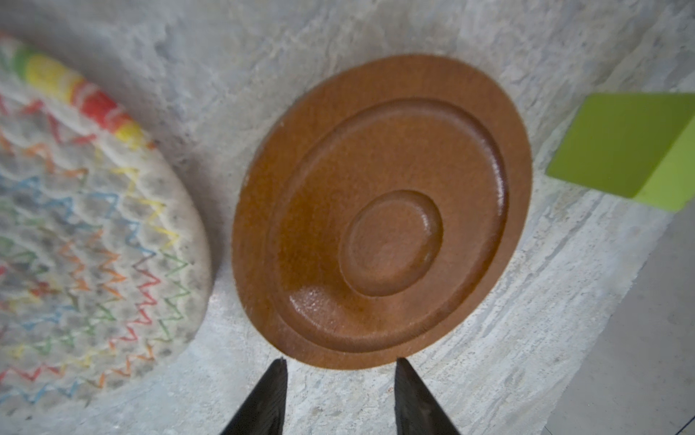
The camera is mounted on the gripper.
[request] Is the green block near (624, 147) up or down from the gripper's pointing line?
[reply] up
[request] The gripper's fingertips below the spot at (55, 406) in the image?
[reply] no
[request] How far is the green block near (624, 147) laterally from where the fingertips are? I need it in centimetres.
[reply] right: 9.8 cm
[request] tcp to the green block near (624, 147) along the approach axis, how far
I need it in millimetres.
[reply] 25 mm
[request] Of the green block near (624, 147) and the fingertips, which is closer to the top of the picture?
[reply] the green block near (624, 147)
